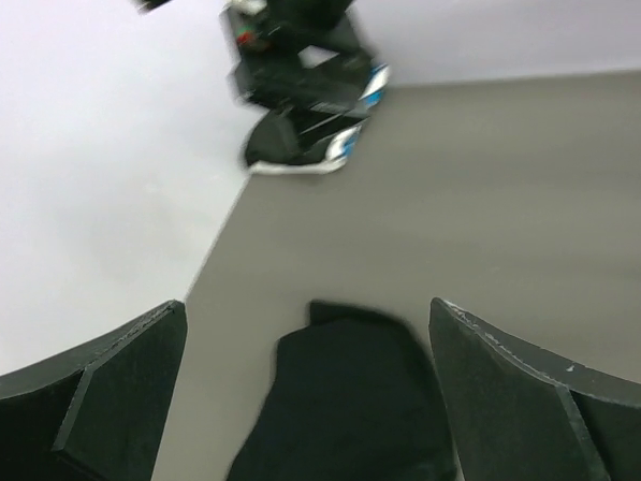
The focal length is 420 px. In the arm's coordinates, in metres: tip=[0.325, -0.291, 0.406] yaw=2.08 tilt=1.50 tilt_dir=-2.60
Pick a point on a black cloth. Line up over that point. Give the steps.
Black cloth: at (351, 433)
Going straight down, the gripper lands at: (462, 469)
Gap right in the image ≈ -0.114 m
Gap up in the image ≈ 0.044 m
Image right, in the arm's axes = (cos(yaw), sin(yaw)) = (cos(2.08), sin(2.08)) = (-0.487, 0.873)
Image up, in the arm's axes = (-sin(yaw), cos(yaw)) = (-0.873, -0.487)
Move = gap right * image right + gap up * image up = -0.114 * (-0.487, 0.873) + 0.044 * (-0.873, -0.487) = (0.017, -0.121) m
New position = tip + move = (0.325, -0.291) + (0.017, -0.121) = (0.342, -0.412) m
Length of the move = sqrt(0.017^2 + (-0.121)^2) = 0.122 m
Lined up to begin with (within 0.02 m)? 0.122 >= 0.02, so no
